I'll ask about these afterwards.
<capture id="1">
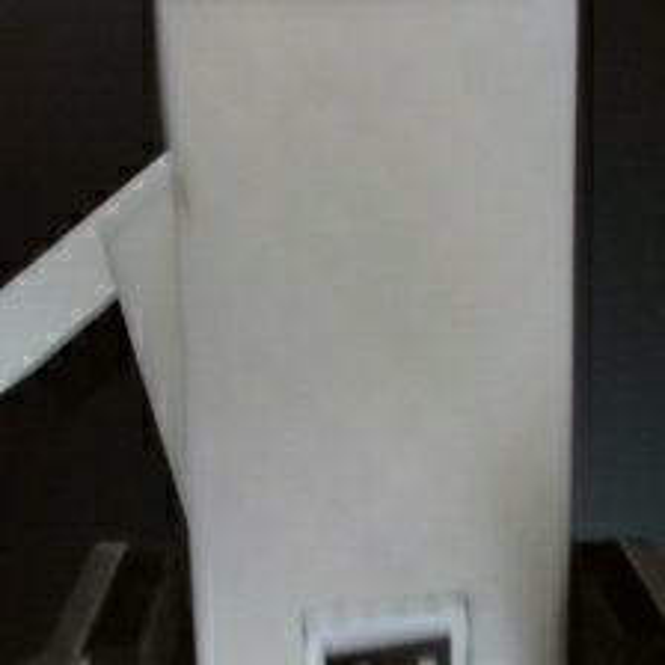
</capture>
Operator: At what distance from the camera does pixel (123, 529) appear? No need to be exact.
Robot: 0.23 m
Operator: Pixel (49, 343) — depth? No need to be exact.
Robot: 0.19 m
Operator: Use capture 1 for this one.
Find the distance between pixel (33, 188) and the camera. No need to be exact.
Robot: 0.21 m
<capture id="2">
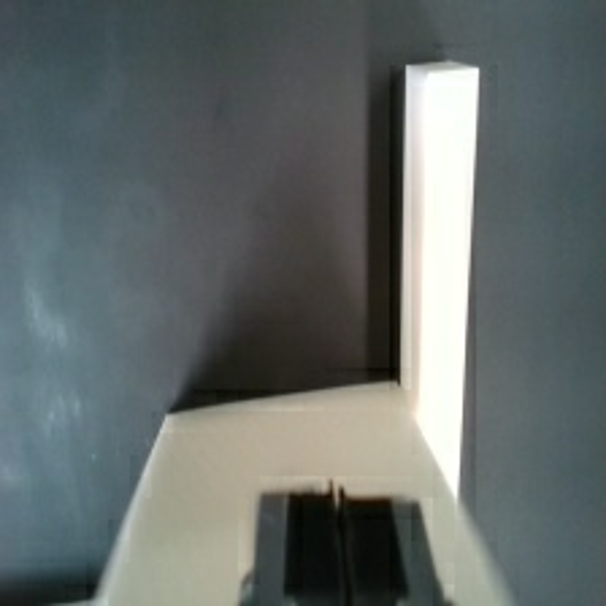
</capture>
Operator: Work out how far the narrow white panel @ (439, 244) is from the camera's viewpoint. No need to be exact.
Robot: 0.18 m
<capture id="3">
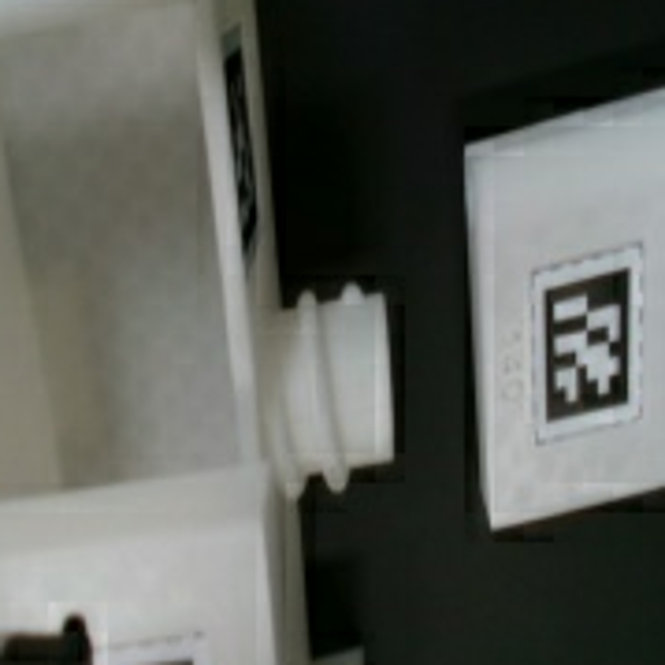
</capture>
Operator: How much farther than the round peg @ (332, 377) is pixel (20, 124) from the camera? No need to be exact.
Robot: 0.02 m
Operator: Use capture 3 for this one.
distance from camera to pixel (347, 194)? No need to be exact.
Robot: 0.15 m
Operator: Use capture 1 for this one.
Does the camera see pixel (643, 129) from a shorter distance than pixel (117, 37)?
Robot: No
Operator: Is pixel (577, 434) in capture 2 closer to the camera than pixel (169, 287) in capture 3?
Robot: No
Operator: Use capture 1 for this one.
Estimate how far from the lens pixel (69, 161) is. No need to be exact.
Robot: 0.21 m
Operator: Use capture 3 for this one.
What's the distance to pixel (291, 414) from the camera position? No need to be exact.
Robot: 0.11 m
